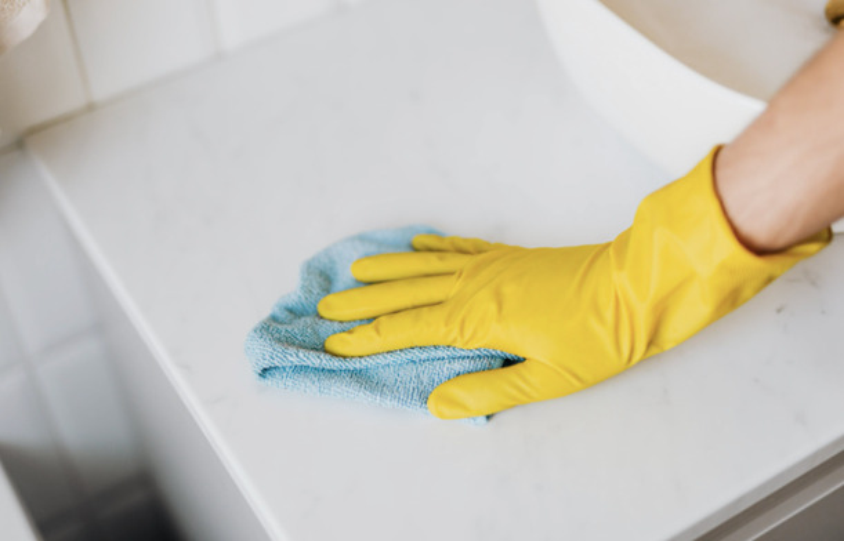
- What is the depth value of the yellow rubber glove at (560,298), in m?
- 0.780 metres
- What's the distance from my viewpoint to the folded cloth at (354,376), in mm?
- 781 millimetres
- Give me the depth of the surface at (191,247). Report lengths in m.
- 0.863 metres
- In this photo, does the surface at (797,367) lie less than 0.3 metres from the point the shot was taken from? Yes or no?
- no
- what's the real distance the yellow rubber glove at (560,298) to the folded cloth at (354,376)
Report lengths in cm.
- 12.9 centimetres
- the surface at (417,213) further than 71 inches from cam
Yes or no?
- no
